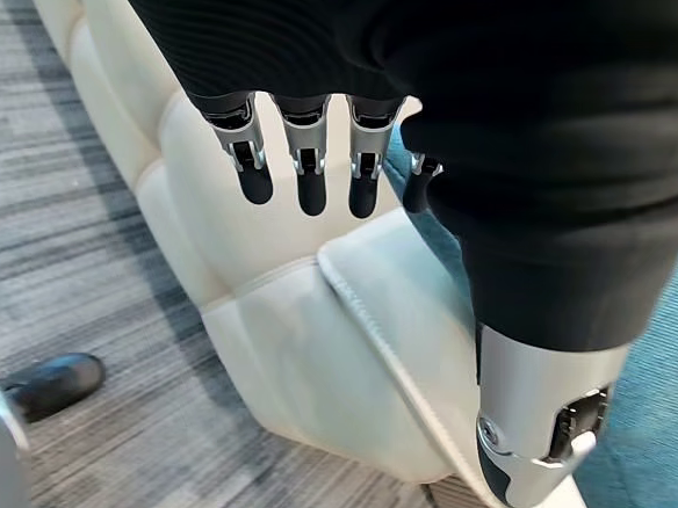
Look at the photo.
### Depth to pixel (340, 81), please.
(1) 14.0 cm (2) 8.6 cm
2

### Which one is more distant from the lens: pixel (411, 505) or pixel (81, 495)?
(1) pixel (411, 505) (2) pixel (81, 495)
1

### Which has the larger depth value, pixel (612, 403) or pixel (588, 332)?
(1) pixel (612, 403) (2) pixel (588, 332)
1

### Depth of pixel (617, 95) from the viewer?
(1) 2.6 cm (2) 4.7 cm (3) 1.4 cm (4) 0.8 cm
2

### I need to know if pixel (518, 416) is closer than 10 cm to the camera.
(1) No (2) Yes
2

